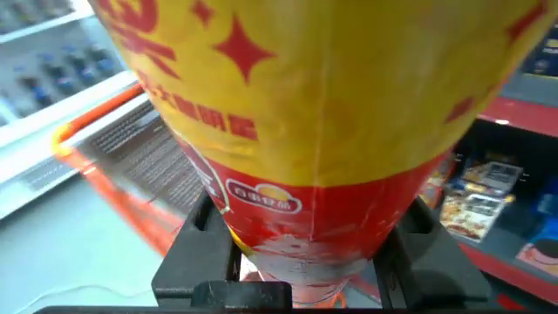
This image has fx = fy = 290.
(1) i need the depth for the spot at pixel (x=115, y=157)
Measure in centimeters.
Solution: ~64.1 cm
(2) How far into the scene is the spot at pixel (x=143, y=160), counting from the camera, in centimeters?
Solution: ~63.9 cm
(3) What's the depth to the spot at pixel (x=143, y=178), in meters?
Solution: ~0.608 m
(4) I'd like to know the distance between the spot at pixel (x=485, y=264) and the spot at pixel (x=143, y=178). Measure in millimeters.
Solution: ~823 mm
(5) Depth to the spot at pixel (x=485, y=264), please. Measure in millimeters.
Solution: ~687 mm
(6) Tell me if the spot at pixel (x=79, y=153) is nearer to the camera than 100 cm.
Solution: yep
